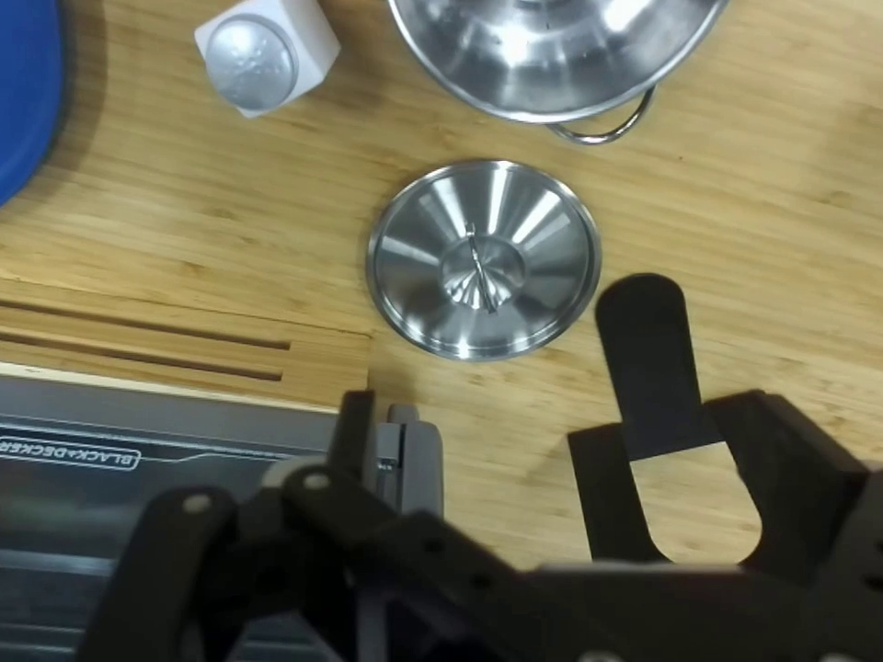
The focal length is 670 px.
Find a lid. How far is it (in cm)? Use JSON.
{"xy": [486, 256], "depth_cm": 34.7}
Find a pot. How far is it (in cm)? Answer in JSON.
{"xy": [546, 61], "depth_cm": 28.0}
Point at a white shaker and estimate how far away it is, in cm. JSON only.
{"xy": [269, 44], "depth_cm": 22.9}
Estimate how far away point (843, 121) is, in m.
0.31
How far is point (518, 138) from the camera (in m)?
0.32
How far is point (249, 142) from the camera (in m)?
0.32
